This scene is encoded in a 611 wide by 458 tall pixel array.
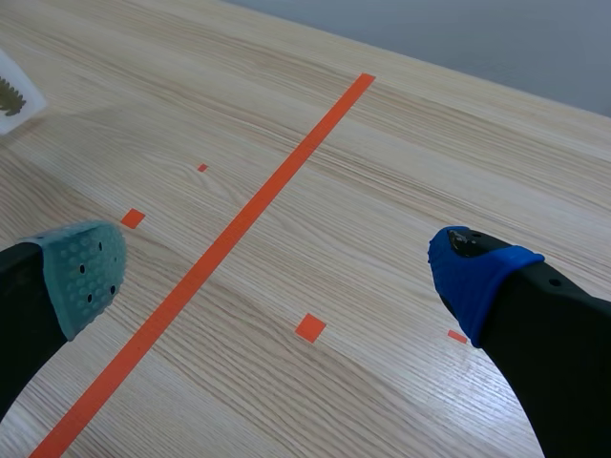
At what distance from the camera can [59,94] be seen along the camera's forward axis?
1.622 ft

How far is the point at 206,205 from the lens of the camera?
15.17 inches

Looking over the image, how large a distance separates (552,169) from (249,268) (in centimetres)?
33.3

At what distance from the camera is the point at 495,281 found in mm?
89

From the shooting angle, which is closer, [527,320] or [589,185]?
[527,320]

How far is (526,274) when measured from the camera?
82 mm

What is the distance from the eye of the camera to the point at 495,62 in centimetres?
70.7

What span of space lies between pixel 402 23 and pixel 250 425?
0.77 metres

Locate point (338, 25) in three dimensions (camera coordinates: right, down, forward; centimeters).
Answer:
(6.0, -45.3, 83.1)

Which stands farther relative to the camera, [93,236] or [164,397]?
[164,397]

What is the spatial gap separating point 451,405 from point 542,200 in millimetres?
226

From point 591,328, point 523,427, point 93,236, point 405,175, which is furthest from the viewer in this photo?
point 405,175

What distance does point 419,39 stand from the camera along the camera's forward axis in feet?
2.48

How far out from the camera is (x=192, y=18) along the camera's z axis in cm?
58.1

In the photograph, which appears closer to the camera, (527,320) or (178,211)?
(527,320)

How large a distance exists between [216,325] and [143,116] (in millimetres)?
295

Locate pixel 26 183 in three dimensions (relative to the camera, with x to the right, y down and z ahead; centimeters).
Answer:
(-31.9, -4.9, 41.2)

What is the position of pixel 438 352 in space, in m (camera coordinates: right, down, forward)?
(0.102, 0.101, 0.298)

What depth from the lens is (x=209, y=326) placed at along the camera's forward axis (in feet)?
1.04

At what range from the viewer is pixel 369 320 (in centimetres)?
31.5

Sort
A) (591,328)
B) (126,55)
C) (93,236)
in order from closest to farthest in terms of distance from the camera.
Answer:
1. (591,328)
2. (93,236)
3. (126,55)

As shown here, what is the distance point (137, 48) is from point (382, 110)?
1.225 ft

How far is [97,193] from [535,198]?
0.46 m
